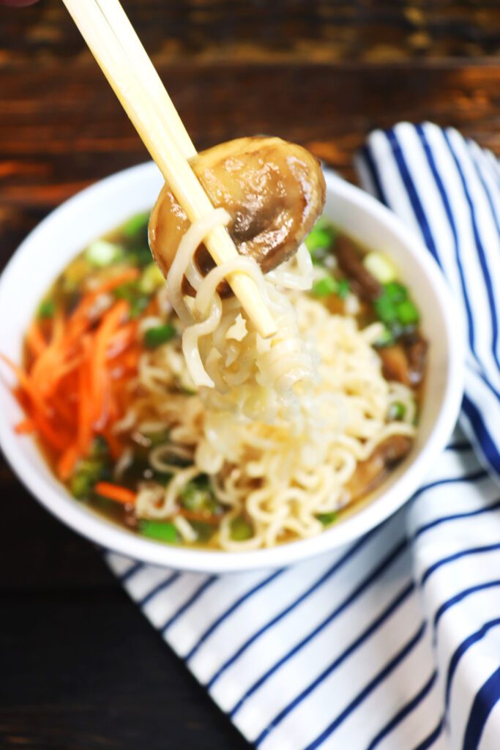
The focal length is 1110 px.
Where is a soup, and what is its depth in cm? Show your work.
Location: (196, 433)
Opposite edges: (20, 398), (418, 398)
Apparent span = 418 - 20 = 398 px
True span ~ 14.3 cm
Distance from the camera = focal length * true span / apparent span = 1110 * 14.3 / 398 = 39.9 cm
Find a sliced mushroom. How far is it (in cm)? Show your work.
Location: (250, 198)
Opposite edges: (149, 238), (321, 173)
Apparent span = sqrt((321 - 149)**2 + (238 - 173)**2) = 184 px
True span ~ 4.9 cm
Distance from the camera = focal length * true span / apparent span = 1110 * 4.9 / 184 = 29.6 cm
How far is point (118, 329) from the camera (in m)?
0.418
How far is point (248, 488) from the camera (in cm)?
38.8
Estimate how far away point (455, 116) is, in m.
0.474
